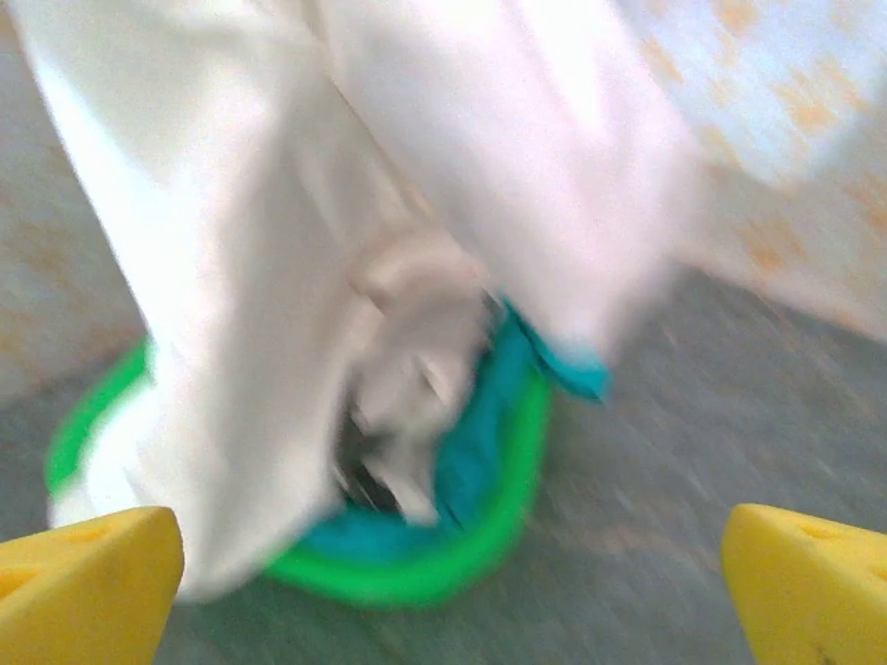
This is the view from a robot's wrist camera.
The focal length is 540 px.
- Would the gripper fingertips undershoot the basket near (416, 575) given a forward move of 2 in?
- yes
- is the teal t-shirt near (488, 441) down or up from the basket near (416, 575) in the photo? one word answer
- up
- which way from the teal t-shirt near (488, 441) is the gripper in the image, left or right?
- left
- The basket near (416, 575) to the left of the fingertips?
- yes
